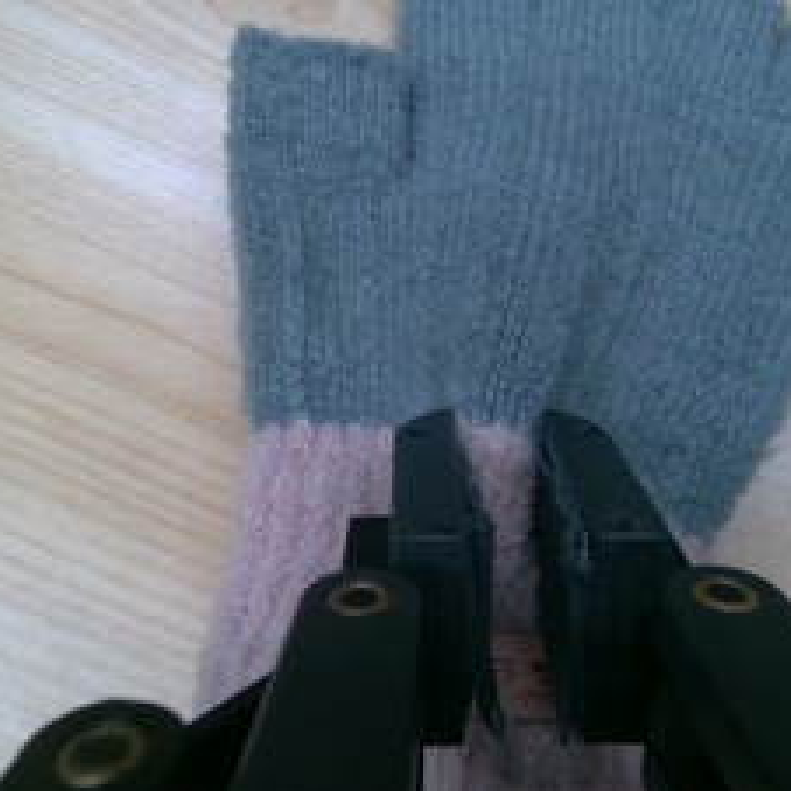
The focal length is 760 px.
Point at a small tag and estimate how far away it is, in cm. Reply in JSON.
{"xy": [519, 666], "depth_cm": 9.3}
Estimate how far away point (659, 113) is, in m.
0.13
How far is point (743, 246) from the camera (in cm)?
12.4
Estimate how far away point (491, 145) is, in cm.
12.3
